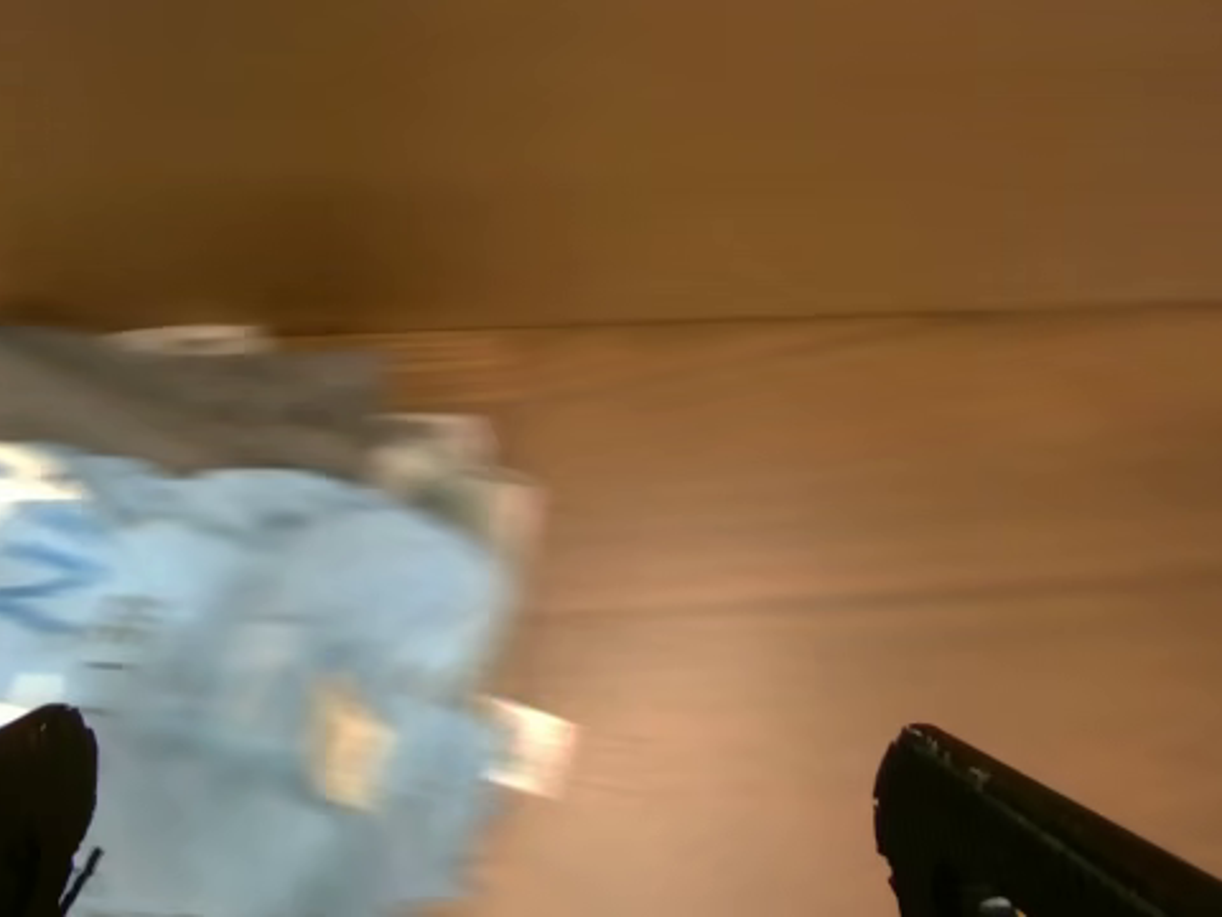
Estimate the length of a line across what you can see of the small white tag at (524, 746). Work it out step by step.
Real span ≈ 3.8 cm
Endpoints: (514, 787), (534, 708)
Apparent span = sqrt((534 - 514)^2 + (787 - 708)^2) = 81 px
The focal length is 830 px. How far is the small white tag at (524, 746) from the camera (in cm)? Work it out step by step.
Distance from the camera = focal length * real span / apparent span = 830 * 3.8 / 81 = 38.9 cm
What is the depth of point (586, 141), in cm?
31.8
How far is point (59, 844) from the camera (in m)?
0.089
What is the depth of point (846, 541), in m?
0.446
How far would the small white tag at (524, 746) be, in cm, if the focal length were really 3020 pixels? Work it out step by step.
Distance from the camera = focal length * real span / apparent span = 3020 * 3.8 / 81 = 141.7 cm
